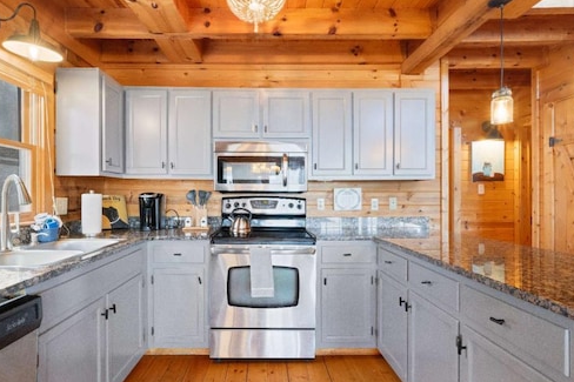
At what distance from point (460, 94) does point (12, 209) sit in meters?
5.18

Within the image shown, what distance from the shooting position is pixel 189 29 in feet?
8.62

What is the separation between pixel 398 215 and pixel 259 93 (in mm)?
1703

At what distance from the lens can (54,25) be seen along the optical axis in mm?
2544

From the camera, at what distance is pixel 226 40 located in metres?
3.31

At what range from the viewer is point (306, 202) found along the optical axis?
3.30 meters

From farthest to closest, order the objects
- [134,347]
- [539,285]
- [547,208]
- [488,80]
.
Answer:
[488,80] > [547,208] > [134,347] > [539,285]

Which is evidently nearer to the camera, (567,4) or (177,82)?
(567,4)

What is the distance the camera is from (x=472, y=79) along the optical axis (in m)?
4.58

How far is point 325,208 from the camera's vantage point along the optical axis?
3338 mm

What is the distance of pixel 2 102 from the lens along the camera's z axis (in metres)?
2.16

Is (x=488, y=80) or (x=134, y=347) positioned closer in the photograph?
(x=134, y=347)

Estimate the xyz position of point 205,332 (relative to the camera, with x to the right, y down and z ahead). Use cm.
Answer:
(-63, 108, 270)

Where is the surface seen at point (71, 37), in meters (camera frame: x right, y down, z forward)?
(-1.70, -1.21, 2.73)

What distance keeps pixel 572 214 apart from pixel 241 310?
3.11m

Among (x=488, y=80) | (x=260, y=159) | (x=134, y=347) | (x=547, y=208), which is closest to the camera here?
(x=134, y=347)

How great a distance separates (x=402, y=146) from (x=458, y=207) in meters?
2.21

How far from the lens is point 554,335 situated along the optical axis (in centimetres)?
109

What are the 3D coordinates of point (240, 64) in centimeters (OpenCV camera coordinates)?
(-44, -119, 334)

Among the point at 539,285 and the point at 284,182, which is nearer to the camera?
the point at 539,285

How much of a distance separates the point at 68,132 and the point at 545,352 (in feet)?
9.74

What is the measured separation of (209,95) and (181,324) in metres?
1.87

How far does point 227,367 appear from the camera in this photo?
2570mm
